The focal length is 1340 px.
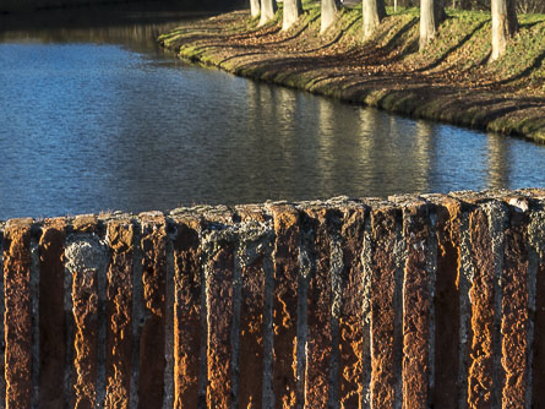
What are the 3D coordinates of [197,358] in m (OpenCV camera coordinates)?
(-0.24, 0.49, 4.31)

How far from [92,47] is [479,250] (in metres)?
39.8

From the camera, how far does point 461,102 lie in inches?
1015

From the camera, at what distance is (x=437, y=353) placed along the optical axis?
4441mm

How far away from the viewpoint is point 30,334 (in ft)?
13.7

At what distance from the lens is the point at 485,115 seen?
2435 centimetres

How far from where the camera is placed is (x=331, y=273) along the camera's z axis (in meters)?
4.31

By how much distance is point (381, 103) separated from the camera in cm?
2744

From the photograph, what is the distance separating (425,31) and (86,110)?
32.2ft

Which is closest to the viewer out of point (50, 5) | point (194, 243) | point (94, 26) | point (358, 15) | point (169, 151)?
point (194, 243)

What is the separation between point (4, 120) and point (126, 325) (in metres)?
21.2

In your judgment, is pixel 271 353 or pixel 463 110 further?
pixel 463 110

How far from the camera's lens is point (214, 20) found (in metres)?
54.4

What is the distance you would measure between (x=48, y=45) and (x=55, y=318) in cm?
3993

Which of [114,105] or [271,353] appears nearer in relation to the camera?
[271,353]

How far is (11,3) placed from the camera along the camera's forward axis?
6096 cm

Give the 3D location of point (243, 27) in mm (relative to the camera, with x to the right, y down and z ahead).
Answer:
(-1103, -6637, 50115)

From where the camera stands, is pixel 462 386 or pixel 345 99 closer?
pixel 462 386

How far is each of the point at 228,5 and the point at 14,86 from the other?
37.0 meters

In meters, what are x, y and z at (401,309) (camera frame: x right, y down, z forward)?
(0.42, 0.34, 4.37)

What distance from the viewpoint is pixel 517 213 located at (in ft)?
14.4

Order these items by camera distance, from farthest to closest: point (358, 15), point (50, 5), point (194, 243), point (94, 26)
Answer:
point (50, 5)
point (94, 26)
point (358, 15)
point (194, 243)

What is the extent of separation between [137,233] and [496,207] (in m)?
1.16
